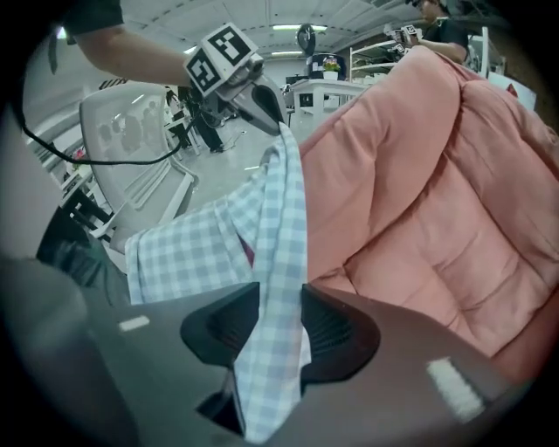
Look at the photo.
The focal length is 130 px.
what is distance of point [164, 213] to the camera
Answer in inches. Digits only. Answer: 15.2
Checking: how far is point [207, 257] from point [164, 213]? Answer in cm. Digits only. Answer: 44.2
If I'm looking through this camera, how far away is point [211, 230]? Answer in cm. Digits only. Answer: 13.7
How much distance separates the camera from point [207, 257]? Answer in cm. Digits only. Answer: 12.7
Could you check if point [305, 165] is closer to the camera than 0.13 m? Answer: nope
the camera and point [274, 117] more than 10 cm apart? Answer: yep
